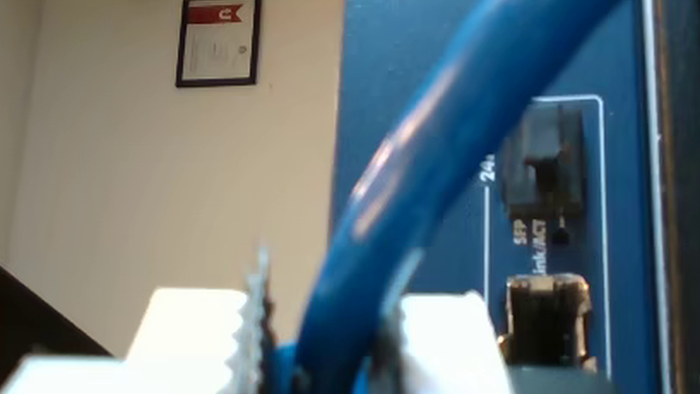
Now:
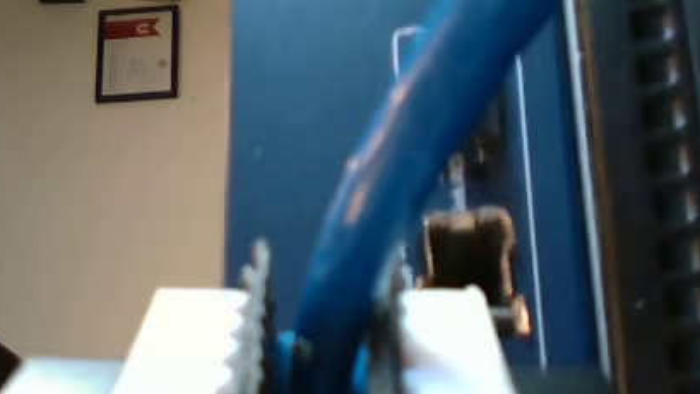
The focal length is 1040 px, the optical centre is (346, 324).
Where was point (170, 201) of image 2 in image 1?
[244, 187]
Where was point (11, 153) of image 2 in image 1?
[92, 134]
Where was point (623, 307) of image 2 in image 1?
[687, 378]
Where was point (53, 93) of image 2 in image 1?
[135, 76]
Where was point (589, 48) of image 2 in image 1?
[668, 132]
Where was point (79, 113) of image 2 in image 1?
[159, 98]
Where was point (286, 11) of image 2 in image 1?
[388, 79]
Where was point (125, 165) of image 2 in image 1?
[202, 150]
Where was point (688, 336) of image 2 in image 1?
out of view
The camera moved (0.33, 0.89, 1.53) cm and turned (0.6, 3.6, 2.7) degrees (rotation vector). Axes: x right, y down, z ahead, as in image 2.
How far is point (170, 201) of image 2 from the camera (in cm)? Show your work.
Same point in image 1: (244, 187)
Lens distortion: small
Without the rotation = (244, 187) rotated by (-0.6, -3.6, -2.7) degrees = (172, 203)
Shift in x = 172 - 170 = 2 px, too small to triangulate
Depth: about 454.2 cm
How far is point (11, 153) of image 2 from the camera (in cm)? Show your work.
Same point in image 1: (92, 134)
Lens distortion: small
Without the rotation = (92, 134) rotated by (-0.6, -3.6, -2.7) degrees = (14, 156)
Shift in x = 14 - 11 = 3 px, too small to triangulate
Depth: about 458.6 cm
